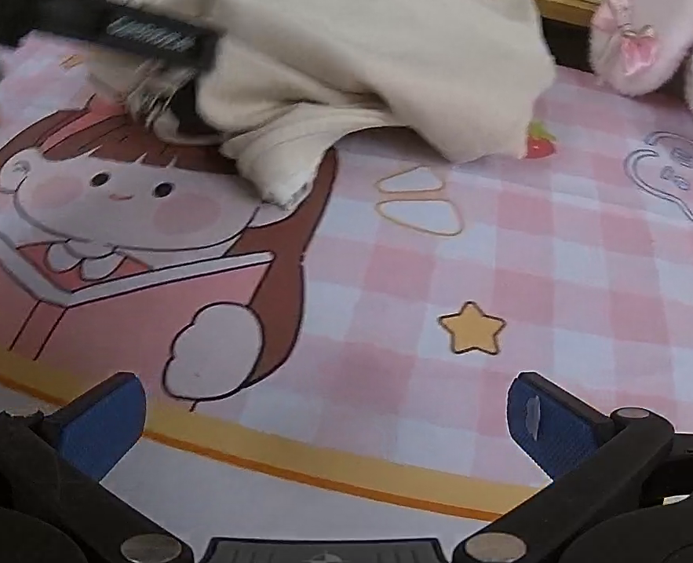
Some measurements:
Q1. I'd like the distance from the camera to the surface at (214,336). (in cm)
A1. 20.9 centimetres.

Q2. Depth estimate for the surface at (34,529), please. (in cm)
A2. 5.6 centimetres.

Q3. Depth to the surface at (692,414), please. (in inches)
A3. 7.5 inches.

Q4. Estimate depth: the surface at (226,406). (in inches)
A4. 7.5 inches.

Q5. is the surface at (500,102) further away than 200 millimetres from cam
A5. Yes.

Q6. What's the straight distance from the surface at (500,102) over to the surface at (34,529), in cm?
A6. 25.0 centimetres.

